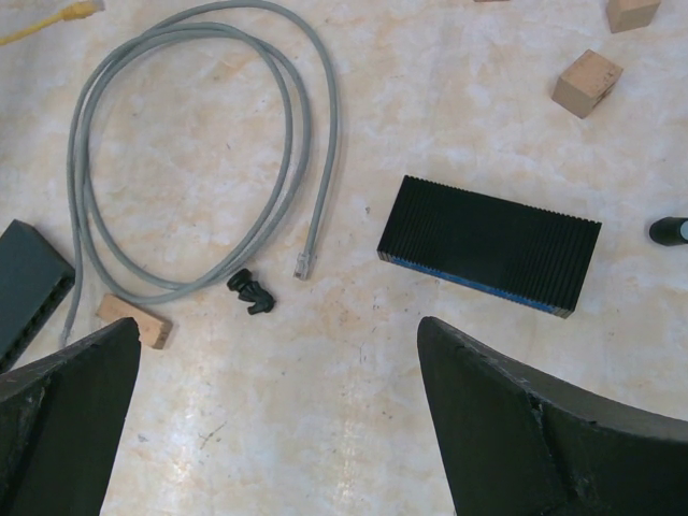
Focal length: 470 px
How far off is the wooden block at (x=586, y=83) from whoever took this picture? 336 millimetres.
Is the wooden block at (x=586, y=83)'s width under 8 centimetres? Yes.
